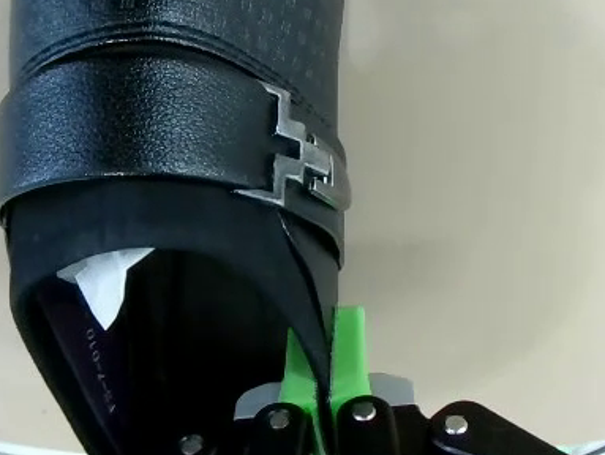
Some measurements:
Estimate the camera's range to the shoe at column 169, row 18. 4 inches
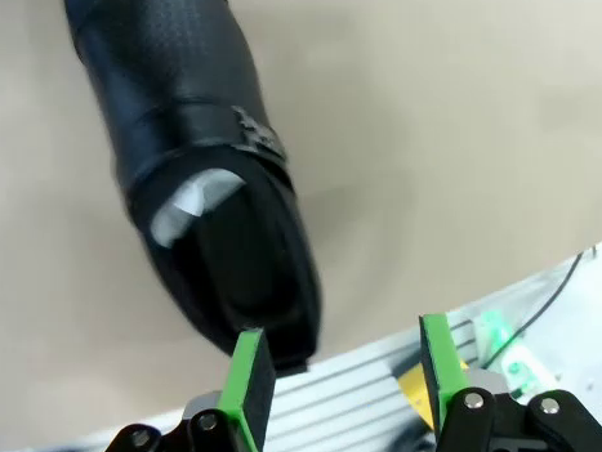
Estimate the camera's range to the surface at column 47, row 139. 10 inches
